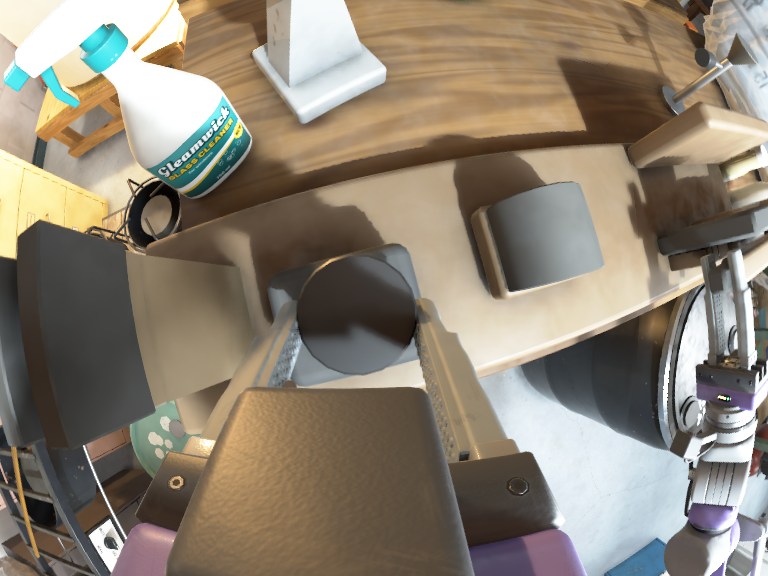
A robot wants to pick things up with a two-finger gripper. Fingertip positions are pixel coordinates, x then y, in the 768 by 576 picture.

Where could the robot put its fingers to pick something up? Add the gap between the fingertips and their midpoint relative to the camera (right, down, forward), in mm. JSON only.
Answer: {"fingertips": [[528, 187], [561, 288]], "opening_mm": 85, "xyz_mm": [129, -40, 234]}

